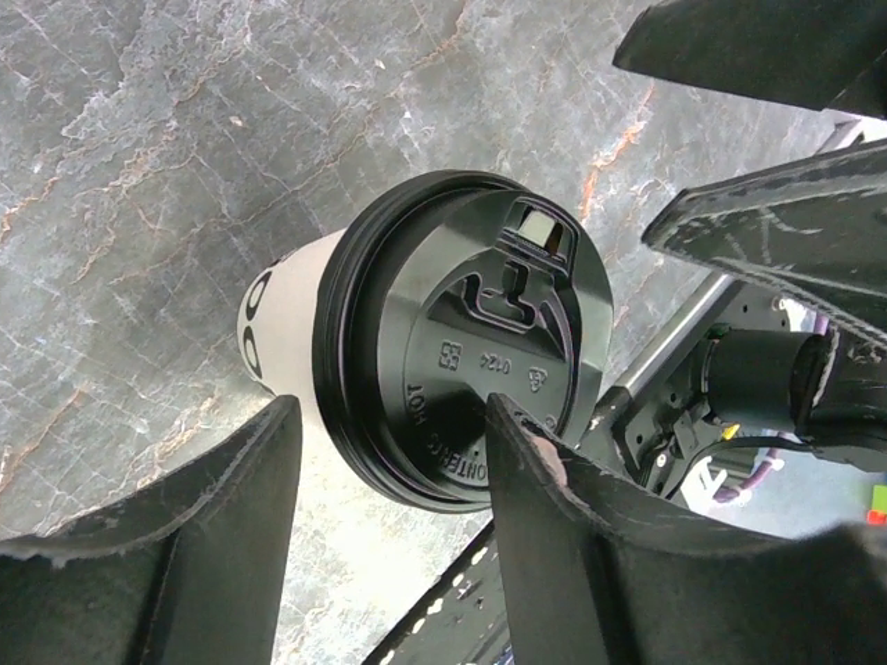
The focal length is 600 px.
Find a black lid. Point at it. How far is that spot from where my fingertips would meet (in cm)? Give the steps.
Where the fingertips would meet: pixel (391, 409), depth ≈ 14.9 cm
Black lid: pixel (464, 294), depth ≈ 14.4 cm
Forward = object depth - fingertip depth = 14.4 - 14.9 = -0.5 cm
Right of the fingertips ≈ 1.8 cm
Down from the fingertips ≈ -2.8 cm
Distance = √(forward² + right² + down²) = √((-0.5)² + 1.8² + (-2.8)²) = 3.4 cm
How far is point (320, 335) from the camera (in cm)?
13.4
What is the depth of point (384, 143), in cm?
26.6
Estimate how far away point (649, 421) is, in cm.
36.7
